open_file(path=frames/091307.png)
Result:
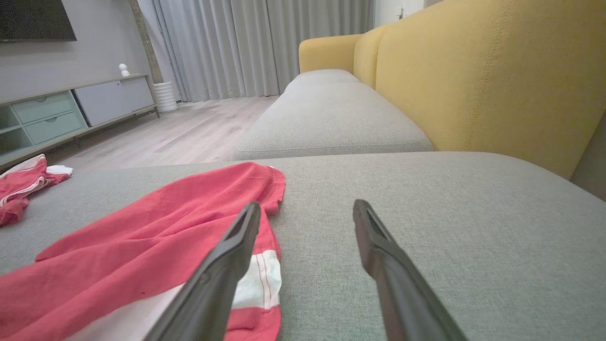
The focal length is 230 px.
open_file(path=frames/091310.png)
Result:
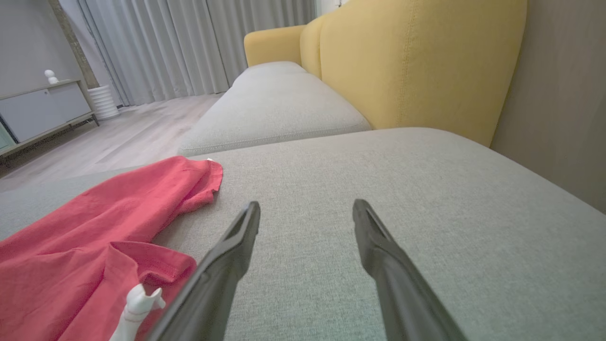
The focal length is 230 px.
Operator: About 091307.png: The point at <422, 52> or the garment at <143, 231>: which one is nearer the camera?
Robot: the garment at <143, 231>
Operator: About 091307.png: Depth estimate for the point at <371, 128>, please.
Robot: 63.7 centimeters
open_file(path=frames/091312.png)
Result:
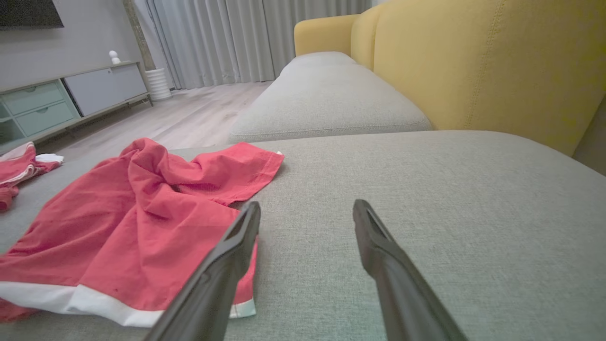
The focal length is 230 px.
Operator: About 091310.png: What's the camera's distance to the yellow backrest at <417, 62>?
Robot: 51.5 centimeters
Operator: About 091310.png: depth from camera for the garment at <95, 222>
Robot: 22.3 centimeters
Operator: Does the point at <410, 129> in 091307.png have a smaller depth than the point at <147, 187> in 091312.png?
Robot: nope
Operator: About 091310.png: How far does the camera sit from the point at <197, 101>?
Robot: 306.1 centimeters
